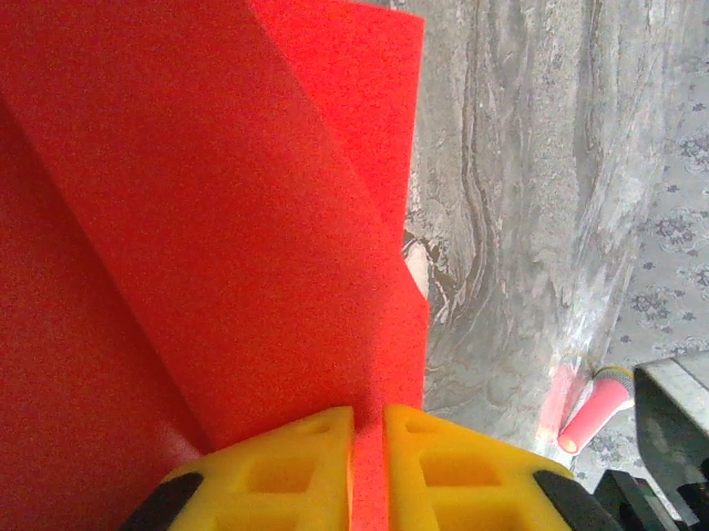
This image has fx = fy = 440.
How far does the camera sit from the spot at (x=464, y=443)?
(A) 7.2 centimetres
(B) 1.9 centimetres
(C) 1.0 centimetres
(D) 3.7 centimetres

(A)

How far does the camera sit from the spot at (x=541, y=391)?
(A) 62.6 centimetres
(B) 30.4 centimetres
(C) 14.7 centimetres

(B)

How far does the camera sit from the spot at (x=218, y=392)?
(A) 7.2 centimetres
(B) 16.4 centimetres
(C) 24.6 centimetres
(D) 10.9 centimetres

(A)

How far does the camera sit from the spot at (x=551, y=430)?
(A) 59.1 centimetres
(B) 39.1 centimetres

(B)

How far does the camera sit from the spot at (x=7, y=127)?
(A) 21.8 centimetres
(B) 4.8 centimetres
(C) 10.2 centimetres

(B)

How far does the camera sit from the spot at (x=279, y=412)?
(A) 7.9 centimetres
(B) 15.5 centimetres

(A)

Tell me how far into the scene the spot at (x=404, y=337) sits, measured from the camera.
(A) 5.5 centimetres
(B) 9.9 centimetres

(B)

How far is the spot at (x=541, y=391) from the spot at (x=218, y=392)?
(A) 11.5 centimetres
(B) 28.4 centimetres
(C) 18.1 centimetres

(B)

